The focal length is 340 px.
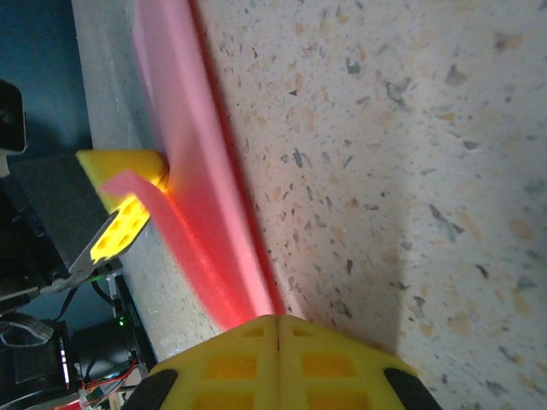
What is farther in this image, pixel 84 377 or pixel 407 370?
pixel 84 377

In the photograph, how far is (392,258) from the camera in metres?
0.065

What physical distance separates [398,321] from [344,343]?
1.3cm

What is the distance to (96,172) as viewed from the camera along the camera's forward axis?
0.160m

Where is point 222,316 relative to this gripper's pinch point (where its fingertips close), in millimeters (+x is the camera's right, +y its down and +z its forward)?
(-24, 13, 54)

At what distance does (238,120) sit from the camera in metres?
0.108

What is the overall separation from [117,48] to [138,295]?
0.257m

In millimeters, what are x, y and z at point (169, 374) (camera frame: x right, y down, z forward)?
(-20, 31, 62)

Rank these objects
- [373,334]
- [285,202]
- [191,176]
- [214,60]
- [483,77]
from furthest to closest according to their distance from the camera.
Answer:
[191,176] → [214,60] → [285,202] → [373,334] → [483,77]

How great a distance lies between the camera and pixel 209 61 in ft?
0.391

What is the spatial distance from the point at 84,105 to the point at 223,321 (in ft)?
1.853

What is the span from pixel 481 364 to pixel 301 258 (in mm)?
48

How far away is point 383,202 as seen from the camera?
0.213ft

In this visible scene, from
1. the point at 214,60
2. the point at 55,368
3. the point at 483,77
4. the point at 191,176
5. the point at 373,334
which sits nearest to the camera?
the point at 483,77

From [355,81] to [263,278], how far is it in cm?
6.9

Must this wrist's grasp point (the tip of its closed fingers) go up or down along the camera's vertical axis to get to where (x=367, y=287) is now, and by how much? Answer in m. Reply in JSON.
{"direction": "up", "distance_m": 0.018}

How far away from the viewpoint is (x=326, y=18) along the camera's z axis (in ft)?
0.227

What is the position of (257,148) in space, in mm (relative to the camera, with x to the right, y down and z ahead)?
(-5, -18, 101)

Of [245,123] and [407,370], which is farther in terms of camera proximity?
[245,123]

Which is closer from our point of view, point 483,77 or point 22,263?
point 483,77

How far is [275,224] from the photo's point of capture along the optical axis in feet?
0.328

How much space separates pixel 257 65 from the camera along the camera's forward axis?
94mm

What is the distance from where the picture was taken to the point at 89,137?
58.7 cm

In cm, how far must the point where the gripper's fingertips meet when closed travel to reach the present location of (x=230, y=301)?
4.9

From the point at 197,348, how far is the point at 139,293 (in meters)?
0.323

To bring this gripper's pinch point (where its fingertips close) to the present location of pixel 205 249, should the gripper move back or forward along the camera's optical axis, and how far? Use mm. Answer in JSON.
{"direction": "forward", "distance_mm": 60}

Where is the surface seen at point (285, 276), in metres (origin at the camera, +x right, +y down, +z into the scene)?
(0.003, 0.020, 0.100)
